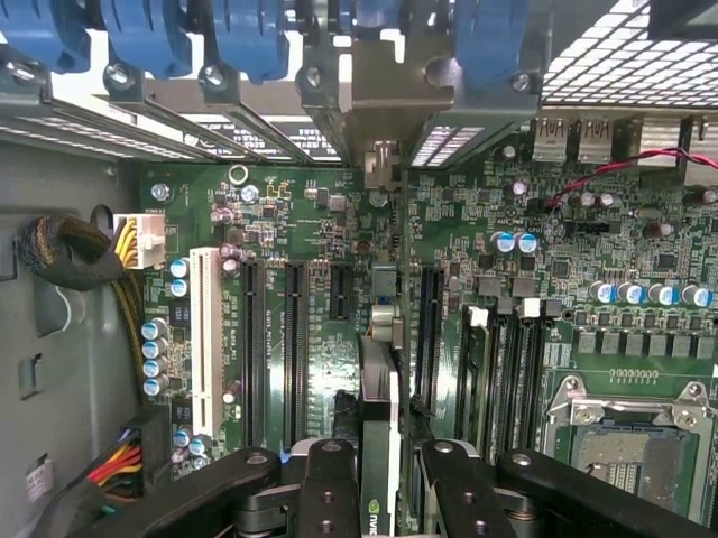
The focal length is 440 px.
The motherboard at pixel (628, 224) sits 19.4 cm from the camera.
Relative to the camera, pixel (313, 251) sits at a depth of 20.3 cm.
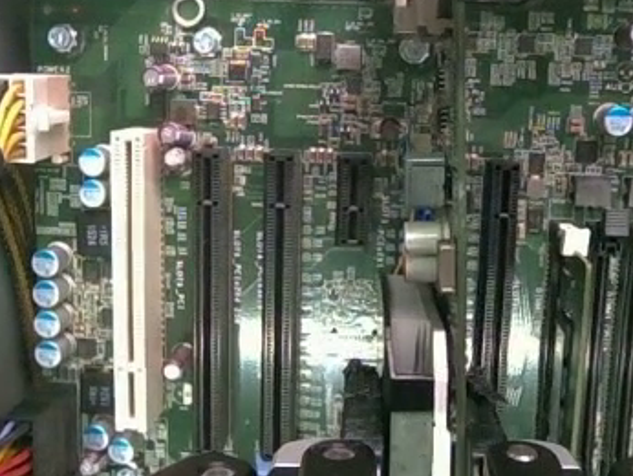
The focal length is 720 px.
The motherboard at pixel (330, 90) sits 20.1 cm from the camera.
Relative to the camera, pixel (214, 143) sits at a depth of 20.8 cm.
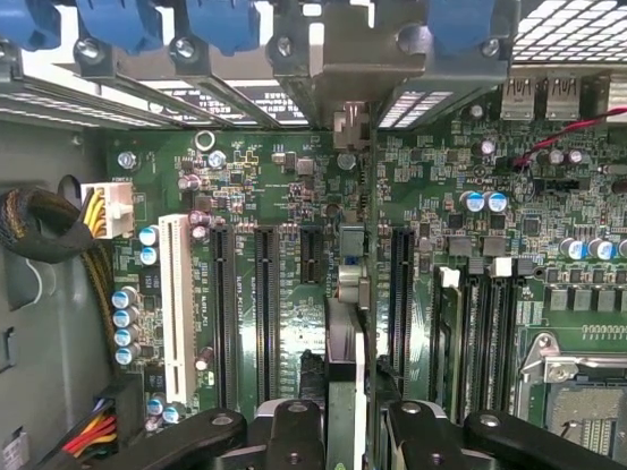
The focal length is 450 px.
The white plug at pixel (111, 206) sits 18.9 cm from the camera.
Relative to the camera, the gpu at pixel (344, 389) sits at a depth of 12.8 cm.
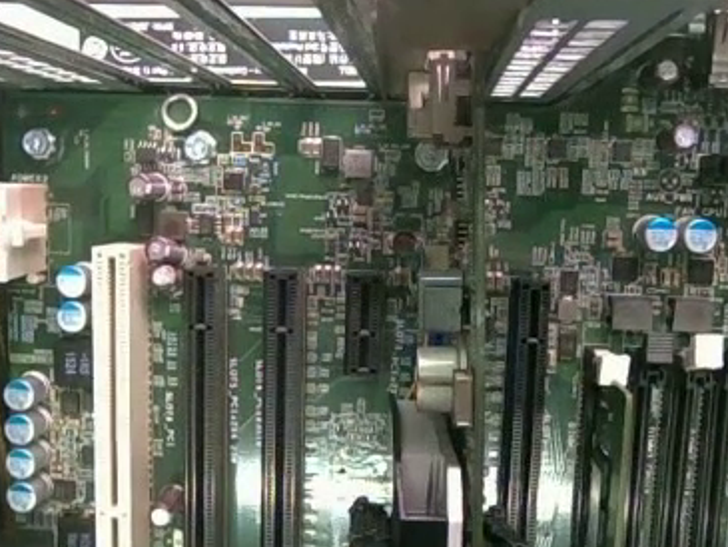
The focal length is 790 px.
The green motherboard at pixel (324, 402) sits 20.4 cm from the camera.
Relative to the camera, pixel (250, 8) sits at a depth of 11.0 cm.
